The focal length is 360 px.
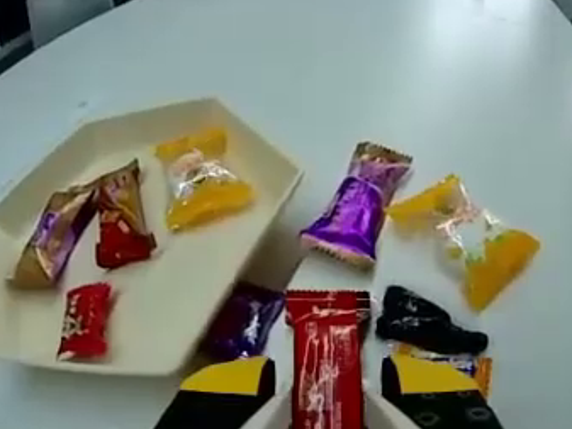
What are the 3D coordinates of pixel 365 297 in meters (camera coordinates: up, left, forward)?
(-0.037, -0.035, 0.153)

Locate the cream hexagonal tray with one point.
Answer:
(28, 338)

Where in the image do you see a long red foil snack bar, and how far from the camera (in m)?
(325,392), 0.117 m

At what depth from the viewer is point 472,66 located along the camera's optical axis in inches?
12.48

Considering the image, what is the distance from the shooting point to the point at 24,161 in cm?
28.9

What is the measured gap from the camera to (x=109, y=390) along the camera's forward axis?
13.7 cm

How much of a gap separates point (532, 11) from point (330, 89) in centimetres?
59.8

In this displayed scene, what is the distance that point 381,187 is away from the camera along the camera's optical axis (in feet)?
0.62

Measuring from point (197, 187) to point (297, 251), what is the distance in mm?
66

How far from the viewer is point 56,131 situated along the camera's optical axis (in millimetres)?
320

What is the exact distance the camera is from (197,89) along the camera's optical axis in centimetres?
32.8

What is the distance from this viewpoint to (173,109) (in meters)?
0.25

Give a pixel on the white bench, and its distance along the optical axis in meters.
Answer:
(452, 65), 0.319 meters

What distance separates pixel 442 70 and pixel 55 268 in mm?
365

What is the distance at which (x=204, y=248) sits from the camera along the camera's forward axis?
0.602 ft

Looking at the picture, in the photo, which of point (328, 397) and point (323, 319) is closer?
point (328, 397)

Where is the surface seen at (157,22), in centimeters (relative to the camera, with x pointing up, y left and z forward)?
(35.4, 25.1, 57.4)

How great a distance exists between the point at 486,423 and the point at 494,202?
0.16 metres

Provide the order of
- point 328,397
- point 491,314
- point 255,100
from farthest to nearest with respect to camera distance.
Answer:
point 255,100
point 491,314
point 328,397

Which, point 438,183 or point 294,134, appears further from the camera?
point 294,134
